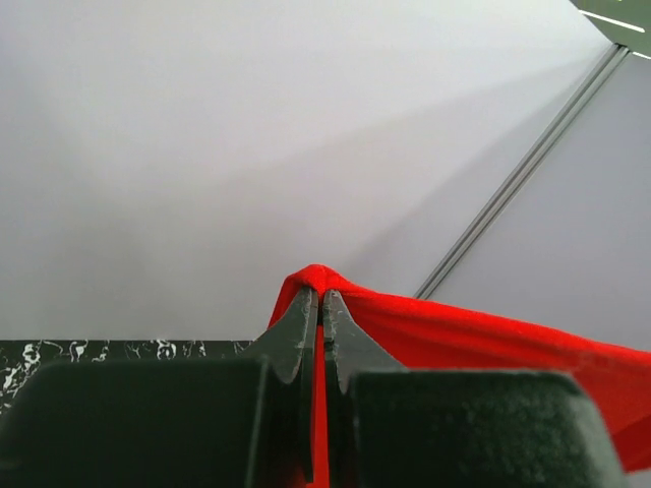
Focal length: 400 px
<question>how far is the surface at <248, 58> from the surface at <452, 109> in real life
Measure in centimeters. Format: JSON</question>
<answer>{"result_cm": 40.6}</answer>
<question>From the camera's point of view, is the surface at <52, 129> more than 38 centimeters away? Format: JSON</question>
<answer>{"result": true}</answer>
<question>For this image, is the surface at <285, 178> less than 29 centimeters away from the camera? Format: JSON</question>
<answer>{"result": false}</answer>
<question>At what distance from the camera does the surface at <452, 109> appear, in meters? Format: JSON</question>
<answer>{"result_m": 0.760}</answer>
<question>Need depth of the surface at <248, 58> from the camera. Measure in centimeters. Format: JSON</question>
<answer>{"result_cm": 55.9}</answer>
